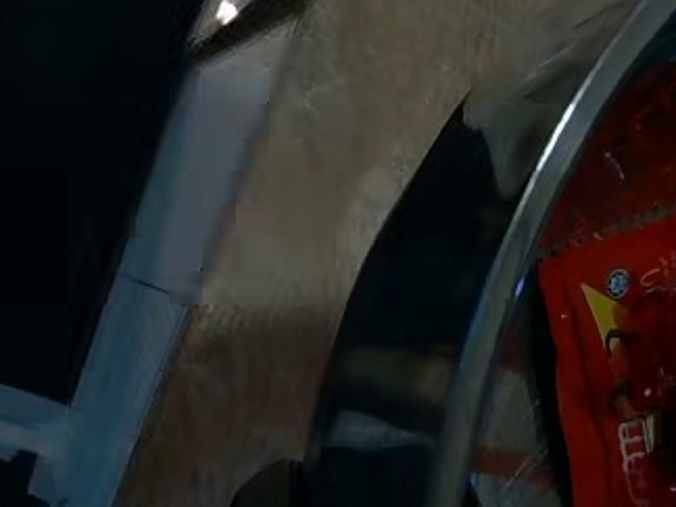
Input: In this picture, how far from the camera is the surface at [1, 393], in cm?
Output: Looks like 77.4 centimetres.
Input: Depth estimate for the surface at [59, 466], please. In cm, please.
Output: Approximately 77.0 centimetres.
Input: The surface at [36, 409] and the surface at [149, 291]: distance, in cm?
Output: Roughly 16.2 centimetres.
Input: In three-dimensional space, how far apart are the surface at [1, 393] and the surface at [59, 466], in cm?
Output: I get 8.9 centimetres.
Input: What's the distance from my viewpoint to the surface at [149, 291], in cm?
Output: Depth: 84.8 centimetres.
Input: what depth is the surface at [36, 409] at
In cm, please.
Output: It's about 77.9 centimetres away.
